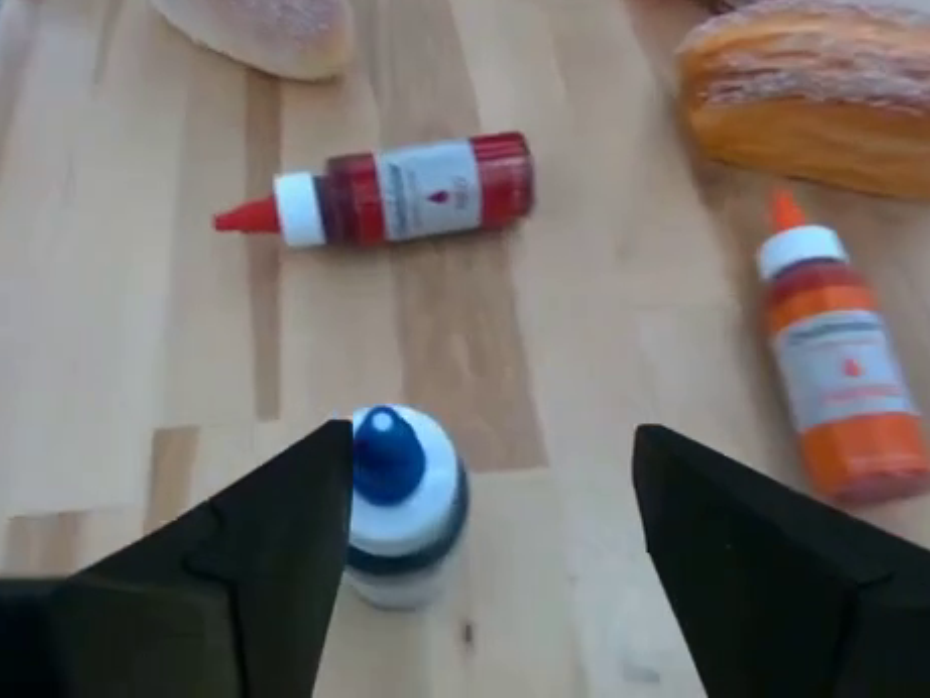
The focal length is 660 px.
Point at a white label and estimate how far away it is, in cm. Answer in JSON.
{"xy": [844, 382], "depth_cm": 20.5}
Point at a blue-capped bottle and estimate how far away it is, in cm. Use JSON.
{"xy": [408, 473], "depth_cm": 12.4}
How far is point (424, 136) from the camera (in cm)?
29.3
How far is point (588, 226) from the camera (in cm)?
27.2
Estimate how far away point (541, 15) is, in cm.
33.5
